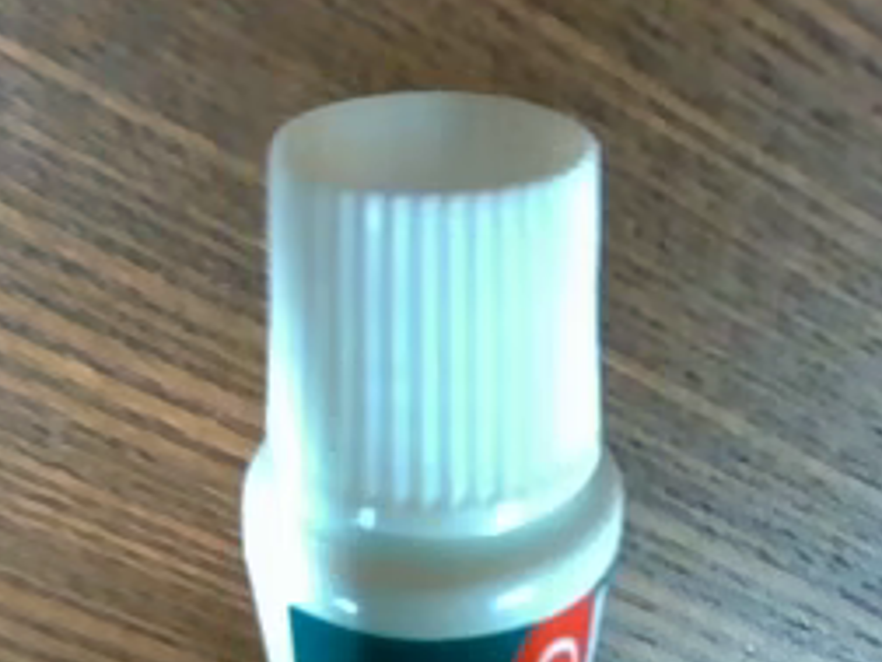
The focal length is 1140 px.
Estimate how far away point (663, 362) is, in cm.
7.8
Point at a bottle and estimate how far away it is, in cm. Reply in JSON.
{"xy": [435, 506], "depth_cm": 5.9}
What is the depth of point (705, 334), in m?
0.077
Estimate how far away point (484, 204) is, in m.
0.055
